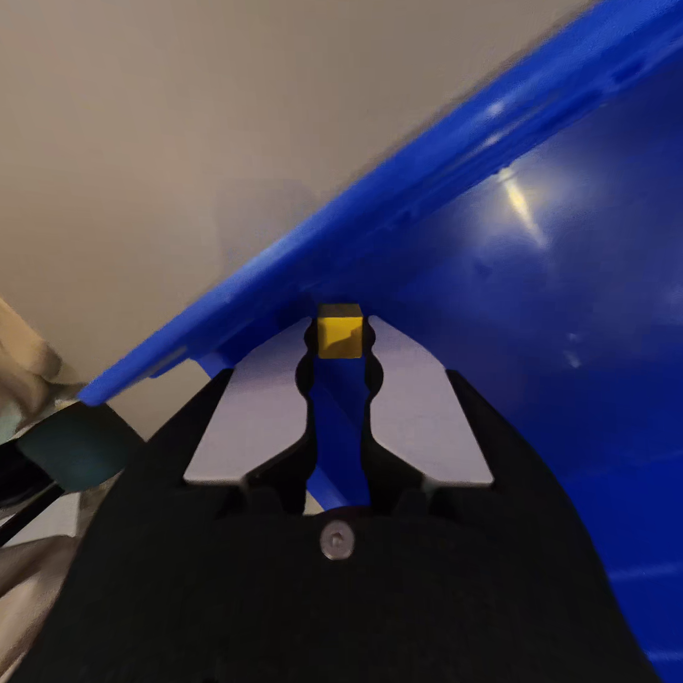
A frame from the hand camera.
Input: quick check: the point at (x=13, y=349) or the point at (x=348, y=414) closer to cam?
[A] the point at (x=348, y=414)
[B] the point at (x=13, y=349)
Output: [A] the point at (x=348, y=414)
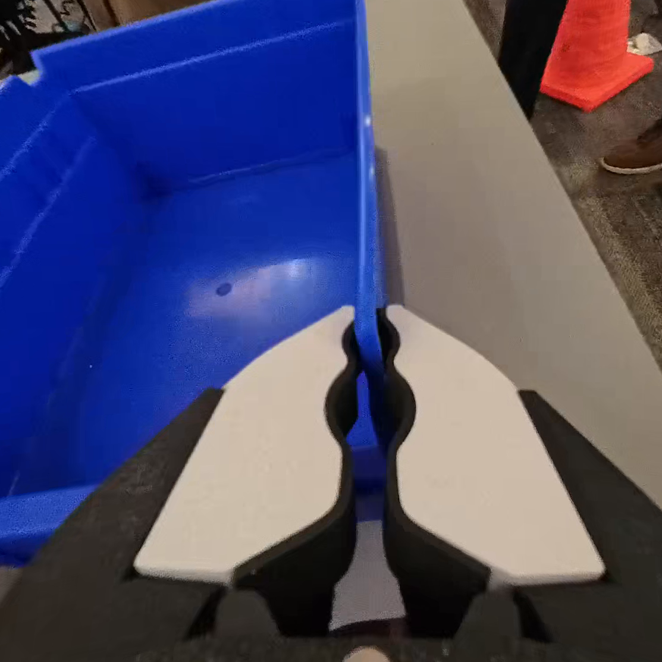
Input: quick check: the point at (x=413, y=276) or the point at (x=133, y=645) closer to cam?
[A] the point at (x=133, y=645)
[B] the point at (x=413, y=276)
Output: [A] the point at (x=133, y=645)
